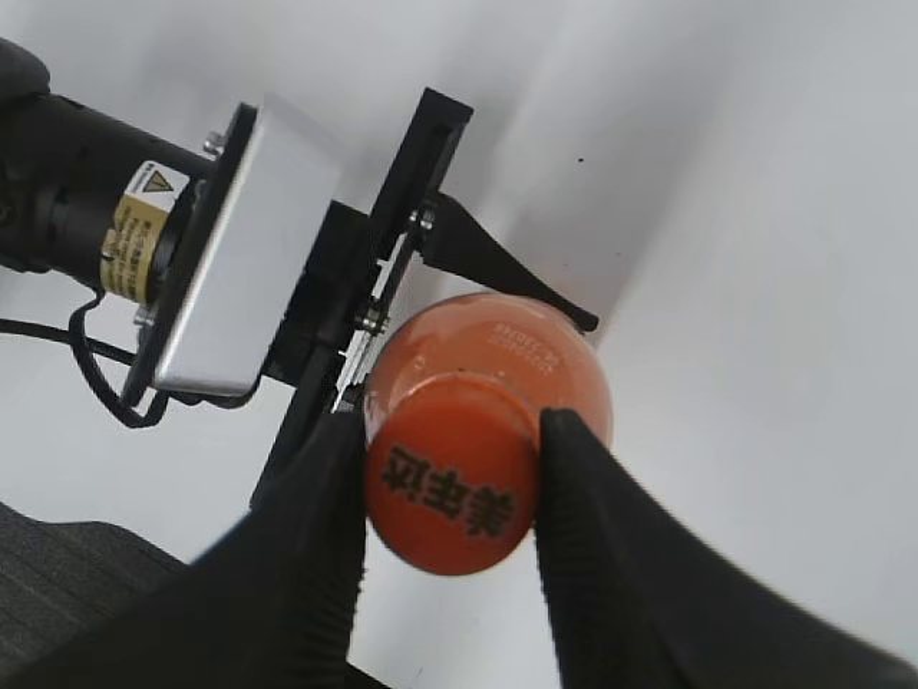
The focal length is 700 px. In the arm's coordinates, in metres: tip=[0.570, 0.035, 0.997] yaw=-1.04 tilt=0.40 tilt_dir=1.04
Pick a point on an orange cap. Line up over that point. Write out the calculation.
Orange cap: pixel (452, 490)
Going straight down, the gripper lands at: (455, 465)
Gap right in the image ≈ 0.001 m
Gap up in the image ≈ -0.001 m
Image right, in the arm's axes = (cos(yaw), sin(yaw)) = (cos(-1.04), sin(-1.04)) = (0.506, -0.862)
Image up, in the arm's axes = (-sin(yaw), cos(yaw)) = (0.862, 0.506)
Move = gap right * image right + gap up * image up = 0.001 * (0.506, -0.862) + (-0.001) * (0.862, 0.506) = (0.000, -0.001) m
Target = tip + move = (0.570, 0.035) + (0.000, -0.001) = (0.570, 0.034) m
Length of the move = sqrt(0.000^2 + (-0.001)^2) = 0.001 m
Already lined up (within 0.02 m)? 0.001 < 0.02, so yes
